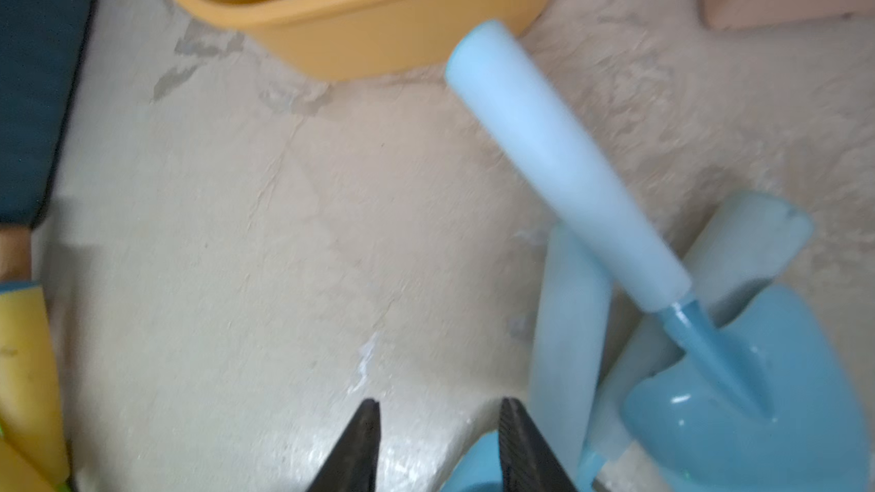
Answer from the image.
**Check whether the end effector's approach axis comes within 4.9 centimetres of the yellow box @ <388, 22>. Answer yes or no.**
No.

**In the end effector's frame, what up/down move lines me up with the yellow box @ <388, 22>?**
Up 9.5 centimetres.

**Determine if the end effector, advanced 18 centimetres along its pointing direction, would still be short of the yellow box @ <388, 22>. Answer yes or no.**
No.

